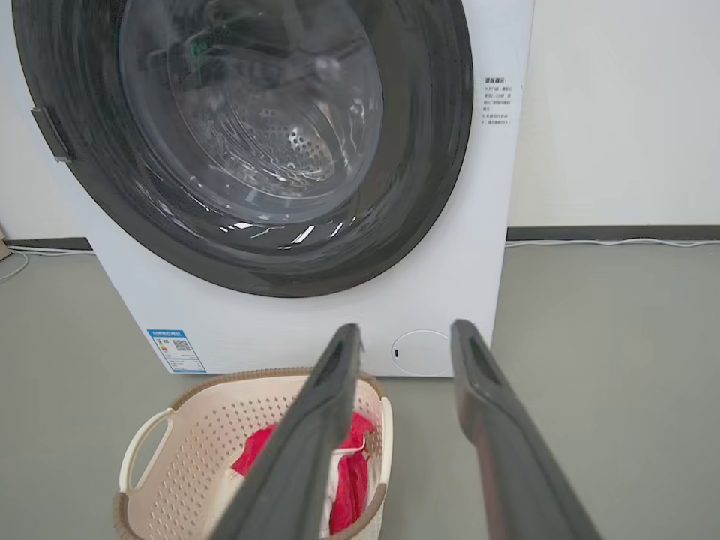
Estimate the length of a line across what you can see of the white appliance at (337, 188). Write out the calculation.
Actual size ≈ 58.7 cm
Edges: (60, 188), (509, 188)
Size in pixels = 509 - 60 = 449 px
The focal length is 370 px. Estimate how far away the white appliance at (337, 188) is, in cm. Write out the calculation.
Depth = focal length · actual size / size in pixels = 370 · 58.7 / 449 = 48.4 cm
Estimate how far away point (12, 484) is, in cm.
57.5
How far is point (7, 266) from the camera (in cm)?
119.7
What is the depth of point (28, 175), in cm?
112.2
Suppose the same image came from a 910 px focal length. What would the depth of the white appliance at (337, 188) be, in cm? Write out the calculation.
Depth = focal length · actual size / size in pixels = 910 · 58.7 / 449 = 119.0 cm
